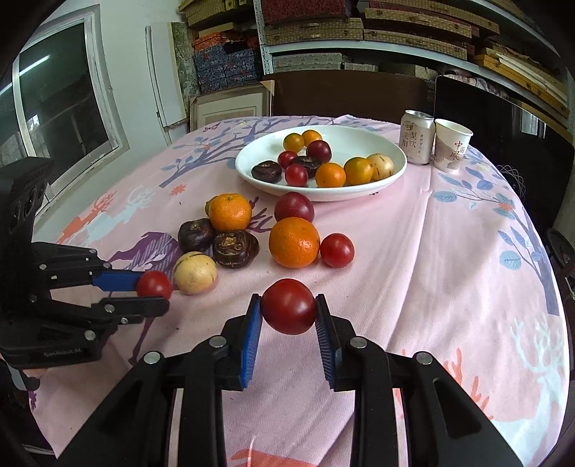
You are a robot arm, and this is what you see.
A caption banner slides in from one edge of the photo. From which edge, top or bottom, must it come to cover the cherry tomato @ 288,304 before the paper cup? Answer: Bottom
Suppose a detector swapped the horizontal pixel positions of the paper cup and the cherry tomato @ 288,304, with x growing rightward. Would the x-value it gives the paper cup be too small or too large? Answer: Too small
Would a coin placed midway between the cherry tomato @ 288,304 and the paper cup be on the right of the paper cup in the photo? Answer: No
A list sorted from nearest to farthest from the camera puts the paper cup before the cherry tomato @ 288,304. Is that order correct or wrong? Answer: Wrong
